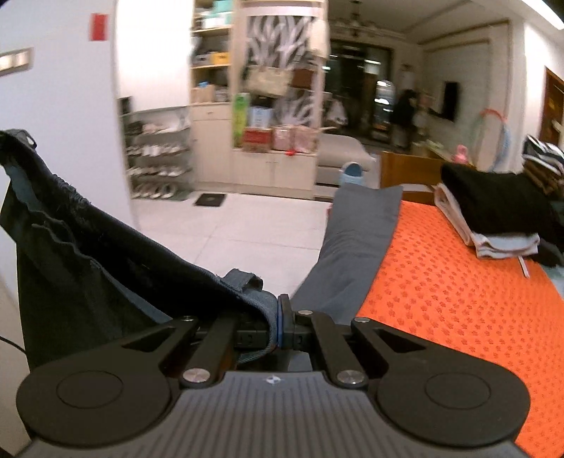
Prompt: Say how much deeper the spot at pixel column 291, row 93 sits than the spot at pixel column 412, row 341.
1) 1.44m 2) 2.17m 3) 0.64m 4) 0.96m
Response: 2) 2.17m

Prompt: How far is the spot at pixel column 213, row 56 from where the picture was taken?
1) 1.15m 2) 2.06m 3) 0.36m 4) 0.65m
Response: 2) 2.06m

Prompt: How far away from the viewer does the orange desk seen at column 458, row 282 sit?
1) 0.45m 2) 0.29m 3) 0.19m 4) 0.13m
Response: 1) 0.45m

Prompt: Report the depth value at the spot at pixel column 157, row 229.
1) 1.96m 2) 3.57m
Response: 1) 1.96m

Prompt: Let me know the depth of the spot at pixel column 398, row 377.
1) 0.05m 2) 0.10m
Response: 1) 0.05m

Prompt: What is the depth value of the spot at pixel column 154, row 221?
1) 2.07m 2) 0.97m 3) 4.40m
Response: 1) 2.07m

